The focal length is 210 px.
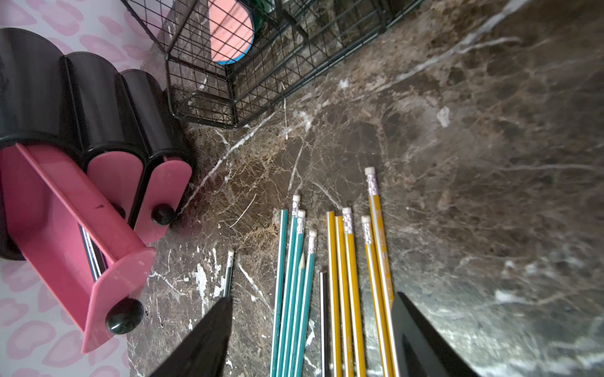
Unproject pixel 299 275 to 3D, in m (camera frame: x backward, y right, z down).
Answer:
(-0.197, 0.000, 0.075)

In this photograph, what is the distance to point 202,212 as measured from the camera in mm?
317

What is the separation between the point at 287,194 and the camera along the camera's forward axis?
21.3 centimetres

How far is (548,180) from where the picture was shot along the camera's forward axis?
0.106 m

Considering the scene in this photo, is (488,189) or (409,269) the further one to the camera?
(409,269)

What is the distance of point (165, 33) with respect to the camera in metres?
0.388

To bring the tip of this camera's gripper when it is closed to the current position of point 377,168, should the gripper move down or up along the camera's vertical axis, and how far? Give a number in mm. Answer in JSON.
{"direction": "up", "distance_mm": 65}

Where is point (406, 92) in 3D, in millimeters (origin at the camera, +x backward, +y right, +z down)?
(-144, 73, -61)

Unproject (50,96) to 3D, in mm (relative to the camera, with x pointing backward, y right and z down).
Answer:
(-236, -279, -97)

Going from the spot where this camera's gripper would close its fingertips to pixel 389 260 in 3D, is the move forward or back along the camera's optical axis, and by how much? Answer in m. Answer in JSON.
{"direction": "forward", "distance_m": 0.060}

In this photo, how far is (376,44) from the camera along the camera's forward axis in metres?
0.156

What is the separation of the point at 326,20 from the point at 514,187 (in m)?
0.175

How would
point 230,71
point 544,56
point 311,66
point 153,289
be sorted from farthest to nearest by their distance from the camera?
point 153,289 > point 230,71 > point 311,66 > point 544,56

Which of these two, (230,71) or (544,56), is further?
(230,71)

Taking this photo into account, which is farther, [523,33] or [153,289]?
[153,289]

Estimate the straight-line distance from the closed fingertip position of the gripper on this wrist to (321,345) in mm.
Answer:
122

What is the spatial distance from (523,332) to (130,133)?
405mm

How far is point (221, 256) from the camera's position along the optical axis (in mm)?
287

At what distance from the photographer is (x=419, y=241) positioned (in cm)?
14.2

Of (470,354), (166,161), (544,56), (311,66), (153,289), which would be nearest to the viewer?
(544,56)

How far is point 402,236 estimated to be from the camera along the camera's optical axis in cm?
14.8

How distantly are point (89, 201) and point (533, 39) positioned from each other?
339 millimetres

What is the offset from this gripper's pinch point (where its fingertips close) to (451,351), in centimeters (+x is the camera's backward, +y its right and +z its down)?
(2.8, 4.3, -0.3)

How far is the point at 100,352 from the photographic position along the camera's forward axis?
576 millimetres

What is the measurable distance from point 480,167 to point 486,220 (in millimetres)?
28

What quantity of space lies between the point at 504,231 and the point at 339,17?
180 mm

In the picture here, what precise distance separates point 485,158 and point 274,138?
0.557ft
